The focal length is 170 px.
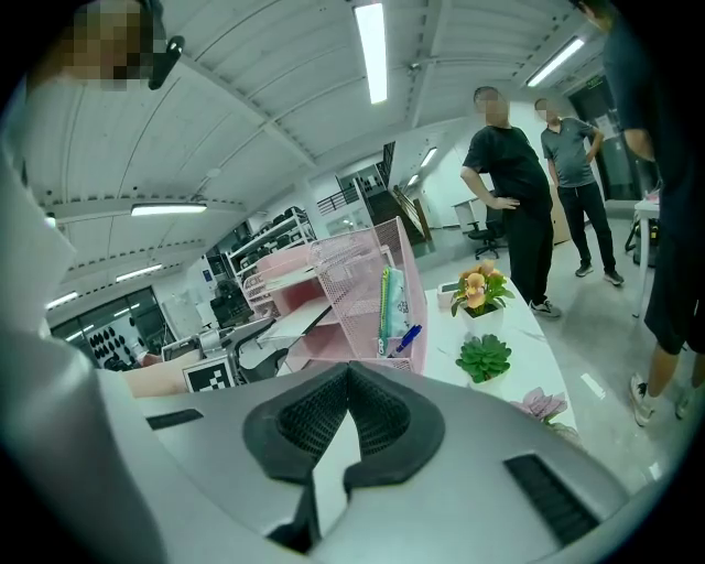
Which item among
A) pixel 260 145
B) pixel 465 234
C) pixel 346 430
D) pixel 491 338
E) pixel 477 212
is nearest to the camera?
pixel 491 338

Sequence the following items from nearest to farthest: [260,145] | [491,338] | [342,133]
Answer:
[491,338]
[260,145]
[342,133]

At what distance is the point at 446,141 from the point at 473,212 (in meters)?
1.76

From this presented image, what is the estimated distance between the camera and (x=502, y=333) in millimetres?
233

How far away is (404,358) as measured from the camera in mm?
228

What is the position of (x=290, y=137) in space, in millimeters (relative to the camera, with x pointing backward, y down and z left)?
(-1882, -2013, 866)

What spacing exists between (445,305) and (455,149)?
13.997ft

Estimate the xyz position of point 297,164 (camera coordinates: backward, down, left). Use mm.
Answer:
(-2749, -2167, 1011)

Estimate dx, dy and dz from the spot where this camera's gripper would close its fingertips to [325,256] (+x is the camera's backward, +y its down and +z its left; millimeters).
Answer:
(-160, -88, 34)

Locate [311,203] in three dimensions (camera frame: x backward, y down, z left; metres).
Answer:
(-2.974, -1.425, 0.757)

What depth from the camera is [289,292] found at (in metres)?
0.48

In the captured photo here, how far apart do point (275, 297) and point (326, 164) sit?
3168 millimetres

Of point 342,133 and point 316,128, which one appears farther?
point 342,133

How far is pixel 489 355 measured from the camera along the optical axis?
0.538 feet

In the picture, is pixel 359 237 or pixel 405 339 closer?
pixel 405 339

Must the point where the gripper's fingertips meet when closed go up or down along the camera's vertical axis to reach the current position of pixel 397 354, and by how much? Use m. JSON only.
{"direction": "down", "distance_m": 0.078}

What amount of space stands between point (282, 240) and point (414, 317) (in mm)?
3181

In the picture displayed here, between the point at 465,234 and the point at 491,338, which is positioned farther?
the point at 465,234

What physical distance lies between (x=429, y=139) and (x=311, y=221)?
343.4 centimetres

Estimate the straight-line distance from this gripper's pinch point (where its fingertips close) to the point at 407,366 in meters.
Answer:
0.18

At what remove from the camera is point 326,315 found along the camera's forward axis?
29.6 centimetres

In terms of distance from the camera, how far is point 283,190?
3.05 metres

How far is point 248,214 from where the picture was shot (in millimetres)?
3304

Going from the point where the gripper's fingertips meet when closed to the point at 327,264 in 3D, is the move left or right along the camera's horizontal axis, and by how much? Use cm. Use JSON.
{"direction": "left", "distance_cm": 3.0}

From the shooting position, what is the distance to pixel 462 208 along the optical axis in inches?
128.38

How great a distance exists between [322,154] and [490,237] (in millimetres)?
3326

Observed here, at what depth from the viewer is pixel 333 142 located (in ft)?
8.08
